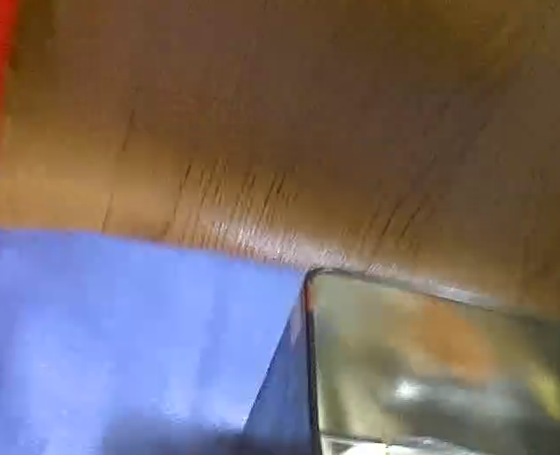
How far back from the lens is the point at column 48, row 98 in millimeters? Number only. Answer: 284
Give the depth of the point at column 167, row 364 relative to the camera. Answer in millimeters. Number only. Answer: 226
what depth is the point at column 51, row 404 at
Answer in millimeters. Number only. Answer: 195
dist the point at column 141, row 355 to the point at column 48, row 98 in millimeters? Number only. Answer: 134
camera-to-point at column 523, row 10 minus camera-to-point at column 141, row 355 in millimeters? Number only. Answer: 43
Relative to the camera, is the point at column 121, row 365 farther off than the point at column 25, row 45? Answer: No
